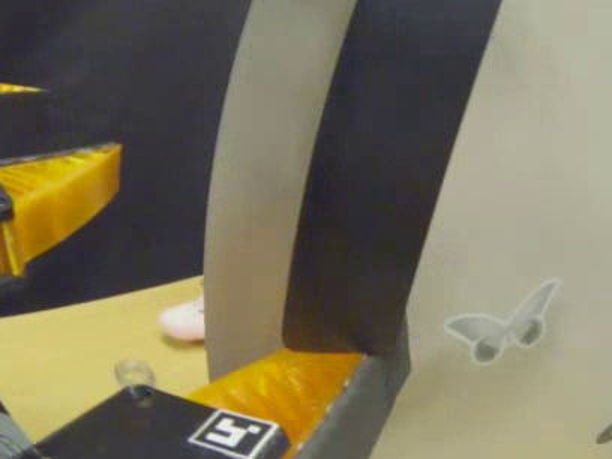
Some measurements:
> Taking the spot at x=398, y=179 as the reference, how far behind it is the spot at x=114, y=83 in depth? Report lengths in inches.
Taking the spot at x=398, y=179 as the reference, the spot at x=114, y=83 is farther away by 18.7 inches.
> Pick the farther one: the spot at x=197, y=167 or the spot at x=554, y=81.
Of the spot at x=197, y=167 and the spot at x=554, y=81, the more remote from the camera is the spot at x=197, y=167.
> The spot at x=320, y=74: less than 9 inches from camera?
yes
> So how far away from us is the spot at x=197, y=0 in this picture? Report lengths in inches.
The estimated depth of the spot at x=197, y=0 from the camera is 22.2 inches.
> From the camera, how far is the spot at x=321, y=158? Report lengths in inches.
From where the picture was taken, the spot at x=321, y=158 is about 4.1 inches away.
> I need the actual distance from the spot at x=398, y=179 to the spot at x=114, y=83, not the on-screen one. Report lengths in inches.
distance from the spot at x=398, y=179 to the spot at x=114, y=83 is roughly 22.9 inches
